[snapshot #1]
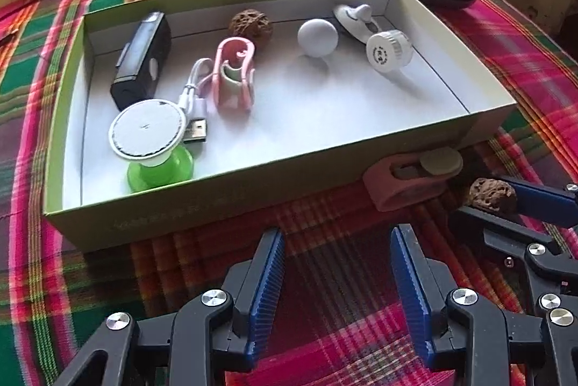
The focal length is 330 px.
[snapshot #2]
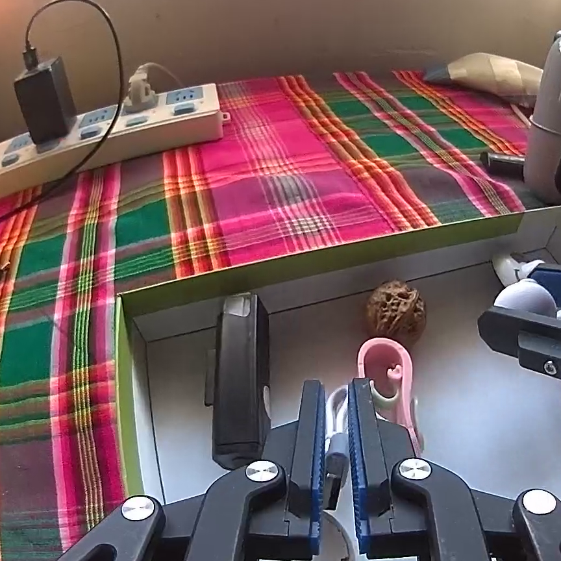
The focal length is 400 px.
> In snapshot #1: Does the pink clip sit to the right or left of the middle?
right
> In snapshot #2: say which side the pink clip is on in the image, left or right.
right
